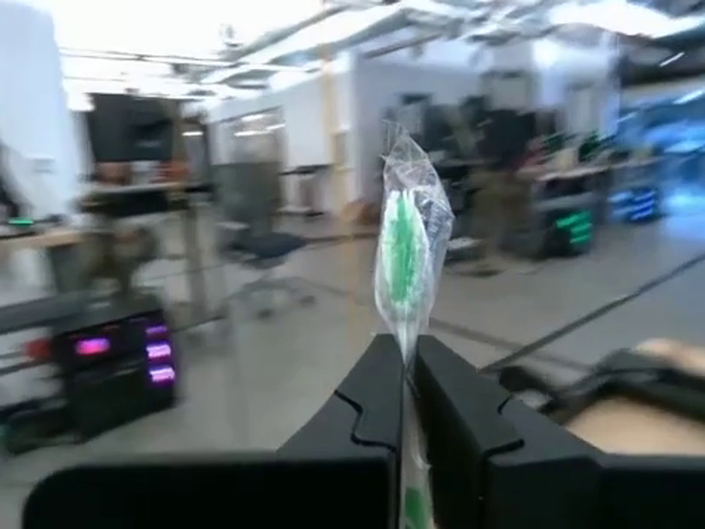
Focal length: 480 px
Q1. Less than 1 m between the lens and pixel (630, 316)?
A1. no

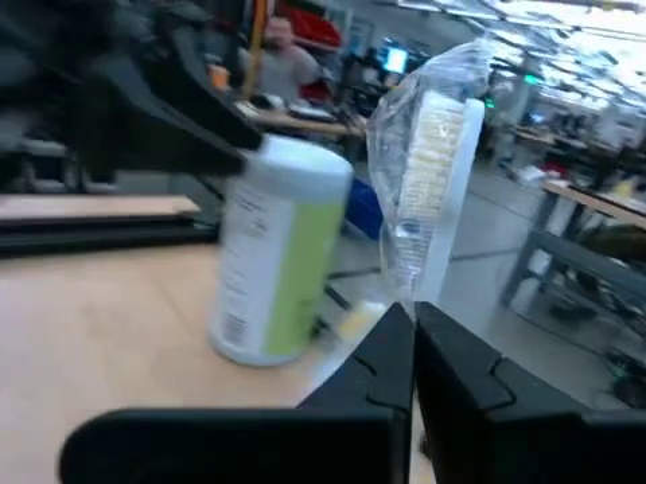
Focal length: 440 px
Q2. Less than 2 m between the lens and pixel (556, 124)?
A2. no

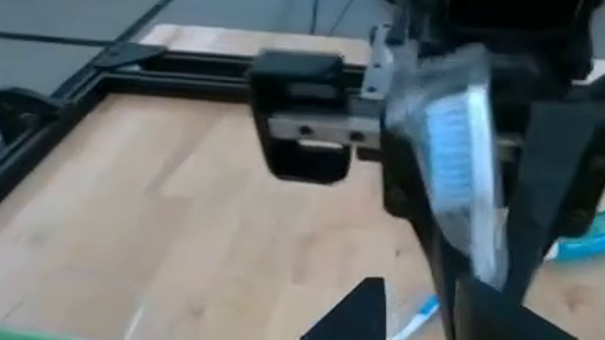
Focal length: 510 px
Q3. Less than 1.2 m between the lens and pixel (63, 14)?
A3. no

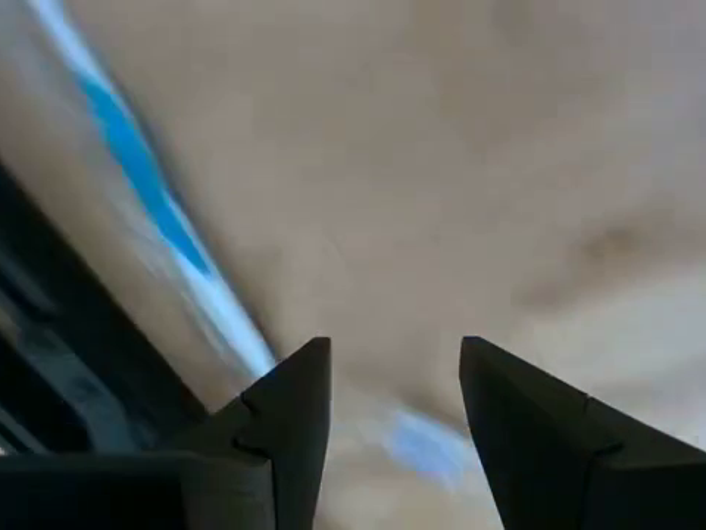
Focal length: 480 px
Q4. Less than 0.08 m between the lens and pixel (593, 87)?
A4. no

